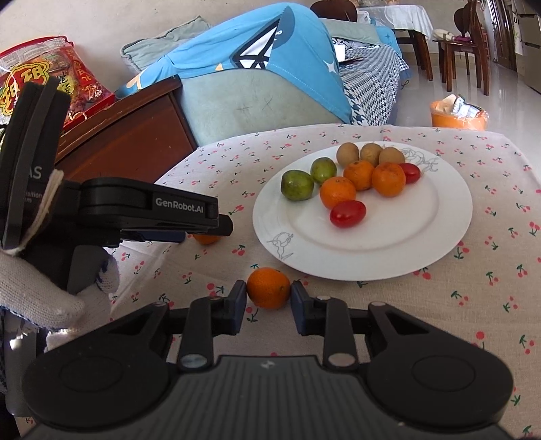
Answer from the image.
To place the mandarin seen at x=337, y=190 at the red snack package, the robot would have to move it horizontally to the left in the image.
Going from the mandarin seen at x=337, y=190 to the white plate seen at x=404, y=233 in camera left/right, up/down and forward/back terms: 1.8 inches to the right, 1.4 inches down and 1.2 inches back.
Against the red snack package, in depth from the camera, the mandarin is closer.
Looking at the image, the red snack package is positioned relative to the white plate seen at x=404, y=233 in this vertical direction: up.
